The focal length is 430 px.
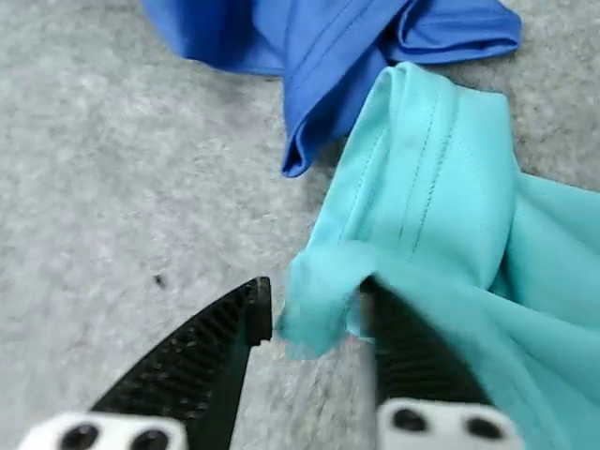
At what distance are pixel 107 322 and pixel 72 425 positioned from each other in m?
0.146

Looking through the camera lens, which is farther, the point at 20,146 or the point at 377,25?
the point at 20,146

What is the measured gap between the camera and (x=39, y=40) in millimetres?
213

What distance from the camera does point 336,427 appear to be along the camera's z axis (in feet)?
0.611

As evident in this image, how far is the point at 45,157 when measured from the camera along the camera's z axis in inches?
8.35

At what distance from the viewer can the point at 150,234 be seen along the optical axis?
20.4cm

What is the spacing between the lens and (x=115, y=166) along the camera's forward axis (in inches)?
8.11

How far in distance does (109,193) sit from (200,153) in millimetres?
50

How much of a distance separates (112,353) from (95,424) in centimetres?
14.7

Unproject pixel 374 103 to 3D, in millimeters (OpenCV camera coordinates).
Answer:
(31, -41, 150)

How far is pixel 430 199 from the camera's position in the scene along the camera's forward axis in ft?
0.472

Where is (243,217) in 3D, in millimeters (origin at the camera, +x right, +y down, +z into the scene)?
(-20, -2, 195)

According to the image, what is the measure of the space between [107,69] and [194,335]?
0.158 metres

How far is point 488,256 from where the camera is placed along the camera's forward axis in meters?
0.141

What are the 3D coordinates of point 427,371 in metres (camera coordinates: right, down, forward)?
(0.029, 0.032, 0.090)

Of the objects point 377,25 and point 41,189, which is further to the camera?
point 41,189

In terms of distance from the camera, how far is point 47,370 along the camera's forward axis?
216 mm

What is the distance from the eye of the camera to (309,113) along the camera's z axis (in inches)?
6.16

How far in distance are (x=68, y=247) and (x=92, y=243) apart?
0.043ft

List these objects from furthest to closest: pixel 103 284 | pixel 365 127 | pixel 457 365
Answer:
1. pixel 103 284
2. pixel 365 127
3. pixel 457 365

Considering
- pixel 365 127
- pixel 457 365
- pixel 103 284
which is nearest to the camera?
pixel 457 365

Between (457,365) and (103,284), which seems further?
(103,284)

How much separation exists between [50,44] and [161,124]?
73 millimetres
